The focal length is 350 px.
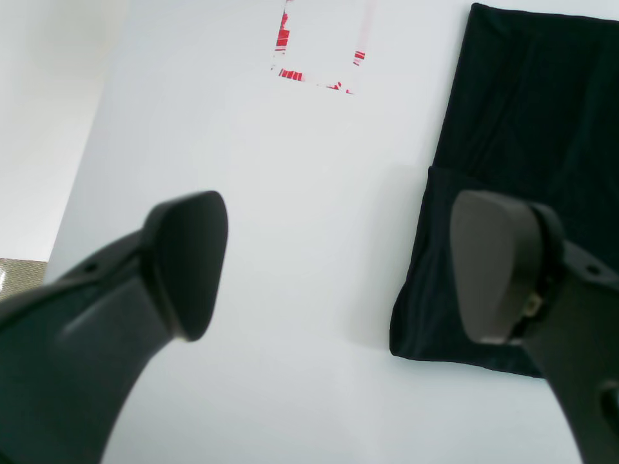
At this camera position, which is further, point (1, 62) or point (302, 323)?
point (1, 62)

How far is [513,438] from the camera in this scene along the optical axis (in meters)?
0.268

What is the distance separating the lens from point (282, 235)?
1.014 ft

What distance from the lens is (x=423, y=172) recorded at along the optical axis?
30.9cm

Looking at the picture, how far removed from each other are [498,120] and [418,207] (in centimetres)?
11.6

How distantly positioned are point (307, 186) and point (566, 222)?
9.40 inches

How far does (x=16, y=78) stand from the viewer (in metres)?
0.431

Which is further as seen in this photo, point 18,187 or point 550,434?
point 18,187

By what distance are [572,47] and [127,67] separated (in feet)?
1.406

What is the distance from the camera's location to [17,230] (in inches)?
15.63

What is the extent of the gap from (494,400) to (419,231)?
0.155 meters

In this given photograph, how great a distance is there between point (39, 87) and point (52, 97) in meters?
0.021

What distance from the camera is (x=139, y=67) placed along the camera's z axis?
34.4 cm

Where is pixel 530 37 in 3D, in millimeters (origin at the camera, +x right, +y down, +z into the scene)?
(218, -193, 322)

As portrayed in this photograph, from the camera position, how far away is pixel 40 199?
15.86 inches

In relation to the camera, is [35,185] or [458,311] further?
[35,185]

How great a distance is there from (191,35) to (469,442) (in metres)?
0.439

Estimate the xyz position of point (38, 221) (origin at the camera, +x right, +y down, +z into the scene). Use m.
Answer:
(-0.282, -0.011, 0.399)

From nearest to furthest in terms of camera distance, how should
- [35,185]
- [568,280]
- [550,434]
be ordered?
[568,280] → [550,434] → [35,185]

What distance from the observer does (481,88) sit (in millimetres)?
318

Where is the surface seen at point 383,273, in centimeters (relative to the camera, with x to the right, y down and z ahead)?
(6.5, 3.6, 29.6)

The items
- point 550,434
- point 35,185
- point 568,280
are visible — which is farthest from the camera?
point 35,185

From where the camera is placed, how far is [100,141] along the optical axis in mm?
333
